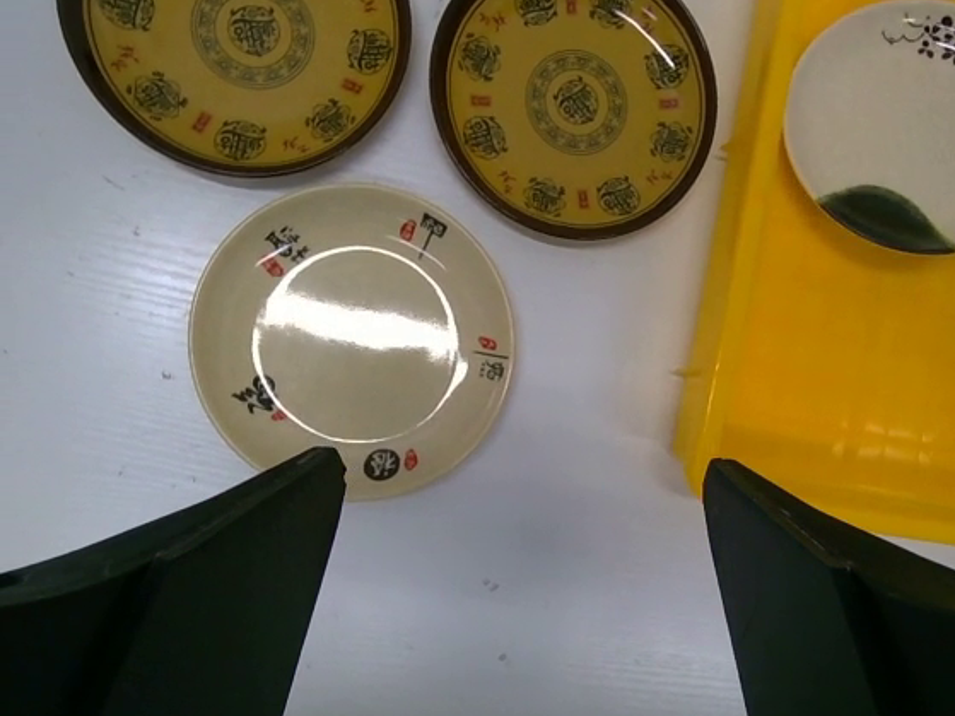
Q1. For reaching the patterned plate at pixel <574, 94>, does the flowered plate at pixel <351, 318> go up or down in the picture?
A1. Up.

Q2. I need the flowered plate at pixel <351, 318> at the patterned plate at pixel <574, 94>. Do I move it left or right in the picture?
A2. Right.

